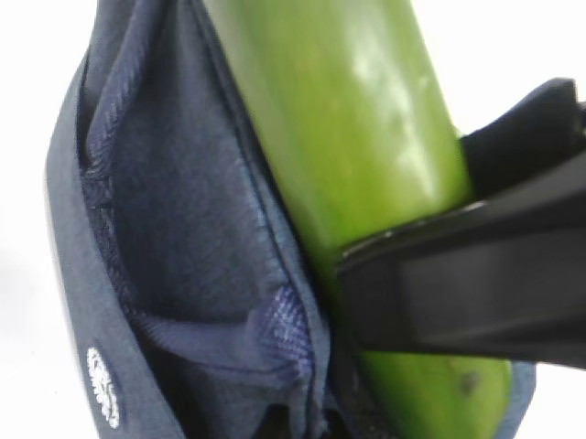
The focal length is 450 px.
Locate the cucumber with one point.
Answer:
(356, 138)

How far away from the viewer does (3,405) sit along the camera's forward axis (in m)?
0.258
